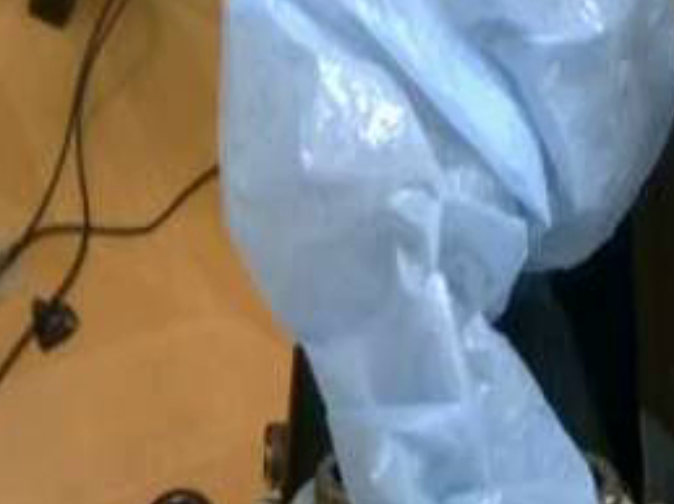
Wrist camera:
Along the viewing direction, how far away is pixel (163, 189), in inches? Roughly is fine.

43 inches

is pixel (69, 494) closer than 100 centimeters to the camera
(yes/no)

Yes

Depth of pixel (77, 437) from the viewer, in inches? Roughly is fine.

35 inches

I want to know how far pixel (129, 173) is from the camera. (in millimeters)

1094 millimeters

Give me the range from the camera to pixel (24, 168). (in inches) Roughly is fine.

41 inches

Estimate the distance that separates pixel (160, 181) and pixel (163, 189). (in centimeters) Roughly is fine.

1 centimeter

